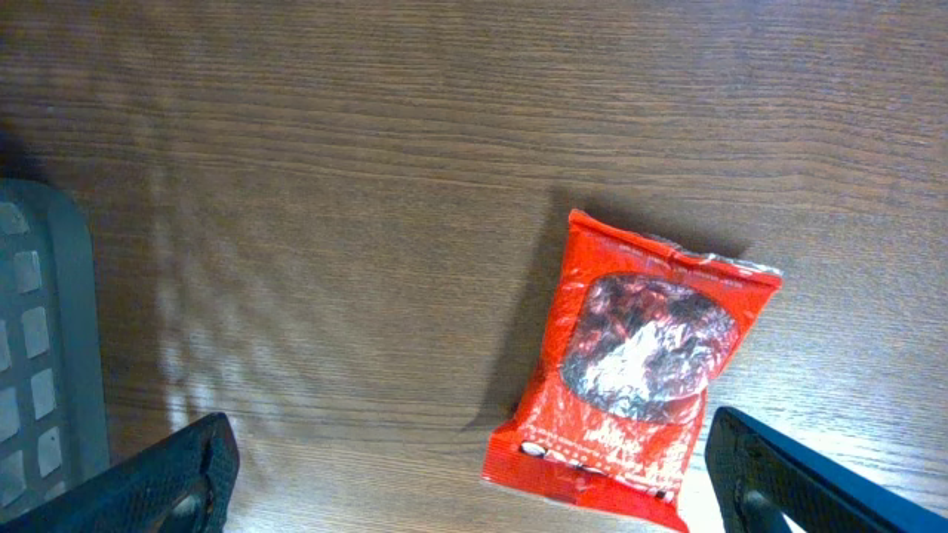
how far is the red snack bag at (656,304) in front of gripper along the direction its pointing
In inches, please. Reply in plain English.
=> Along where the gripper points, the separation between its tips and the red snack bag at (656,304) is 5.6 in.
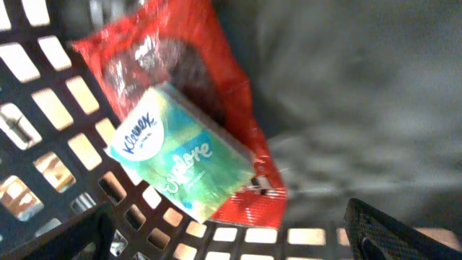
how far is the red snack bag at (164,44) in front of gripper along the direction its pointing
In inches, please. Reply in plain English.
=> Along where the gripper points, the separation between its tips and the red snack bag at (164,44) is 3.1 in.
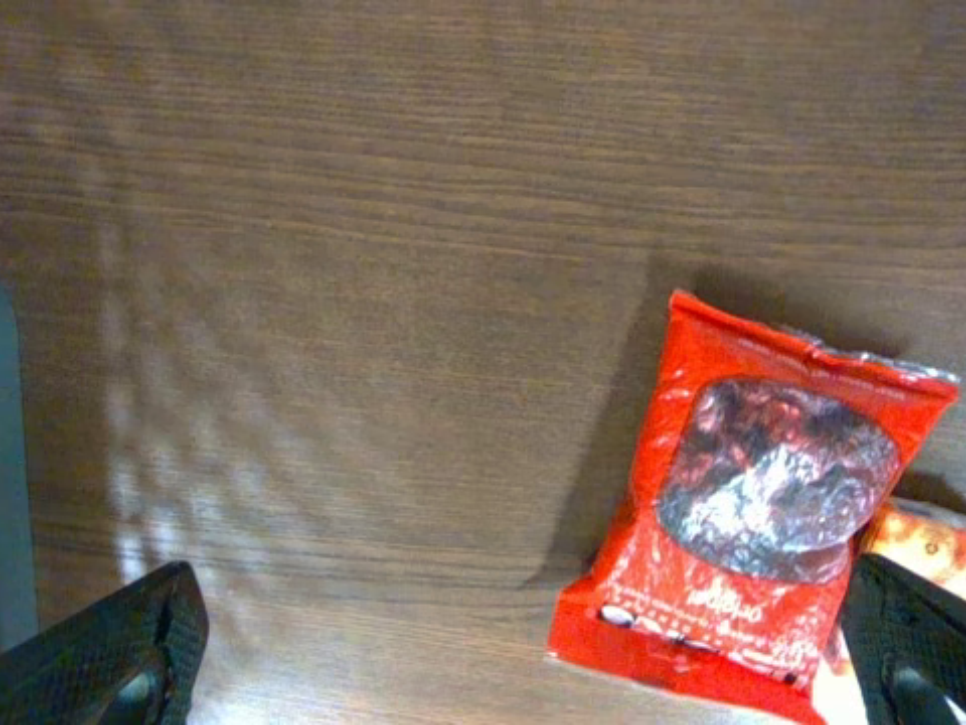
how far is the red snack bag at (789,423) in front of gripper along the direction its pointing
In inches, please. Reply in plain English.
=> Along where the gripper points, the separation between its tips and the red snack bag at (789,423) is 5.5 in.
